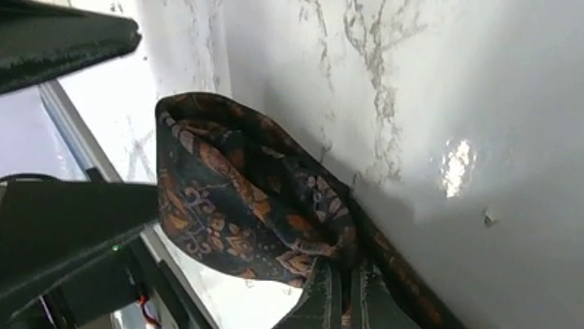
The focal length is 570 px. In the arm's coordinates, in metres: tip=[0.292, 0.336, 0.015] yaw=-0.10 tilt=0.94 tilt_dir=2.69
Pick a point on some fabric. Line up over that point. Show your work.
Fabric: pixel (251, 205)
Going straight down, the gripper lands at: (372, 256)
Offset right in the image ≈ -0.022 m
Offset up in the image ≈ 0.015 m
Image right, in the arm's axes = (cos(yaw), sin(yaw)) = (cos(-0.10), sin(-0.10)) = (0.995, -0.100)
Image up, in the arm's axes = (-sin(yaw), cos(yaw)) = (0.100, 0.995)
Move = offset right * image right + offset up * image up = -0.022 * (0.995, -0.100) + 0.015 * (0.100, 0.995) = (-0.020, 0.017) m
New position = tip + move = (0.292, 0.336) + (-0.020, 0.017) = (0.272, 0.353) m
Distance to move = sqrt((-0.020)^2 + 0.017^2) = 0.026 m
Already lined up (within 0.02 m)? 0.026 >= 0.02, so no
